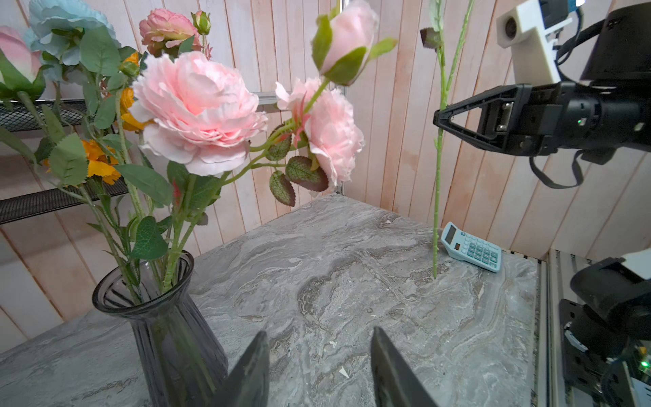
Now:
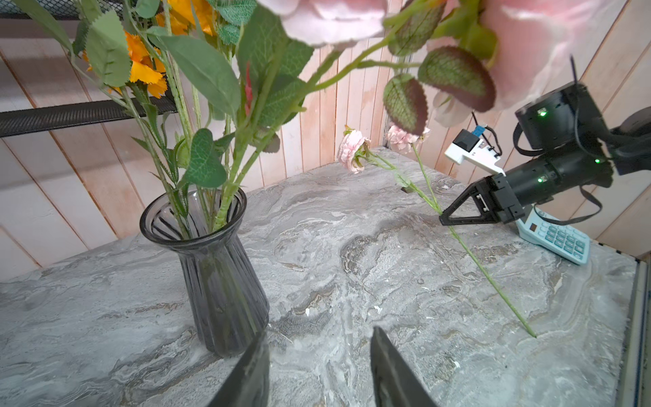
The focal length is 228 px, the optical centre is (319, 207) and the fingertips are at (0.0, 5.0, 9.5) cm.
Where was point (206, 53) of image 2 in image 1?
[146, 171]
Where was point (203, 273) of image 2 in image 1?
[156, 337]
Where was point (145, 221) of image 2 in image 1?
[98, 295]
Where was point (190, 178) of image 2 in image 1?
[136, 255]
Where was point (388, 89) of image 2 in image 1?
[271, 179]
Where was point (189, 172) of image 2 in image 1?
[135, 250]
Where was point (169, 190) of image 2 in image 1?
[121, 263]
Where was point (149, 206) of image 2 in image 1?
[101, 280]
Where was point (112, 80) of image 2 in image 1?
[71, 181]
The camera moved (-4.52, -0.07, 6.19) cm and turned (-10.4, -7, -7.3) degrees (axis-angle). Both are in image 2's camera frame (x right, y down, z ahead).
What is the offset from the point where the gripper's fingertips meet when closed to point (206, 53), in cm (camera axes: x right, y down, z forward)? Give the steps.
Match in image 1: (146, 171)
Lens distortion: small, but non-square pixels can throw off triangulation
Estimated depth ≈ 10.8 cm
Right of the camera ≈ -5.4 cm
Down from the camera ≈ -6.9 cm
From the fingertips = (right, down, depth) − fingertips = (-5.4, -6.9, 10.8) − (0.0, 5.0, 9.5) = (-5.4, -11.9, 1.3) cm
Is that point where the fingertips would close? no
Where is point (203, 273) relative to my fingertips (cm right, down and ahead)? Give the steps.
Match in image 1: (156, 337)
Lens distortion: small, but non-square pixels can throw off triangulation
Estimated depth ≈ 24.2 cm
Right of the camera ≈ -12.3 cm
Down from the camera ≈ 6.5 cm
From the fingertips = (right, down, depth) − fingertips = (-12.3, 6.5, 24.2) − (0.0, 5.0, 9.5) = (-12.3, 1.5, 14.7) cm
Is that point where the fingertips would close? no
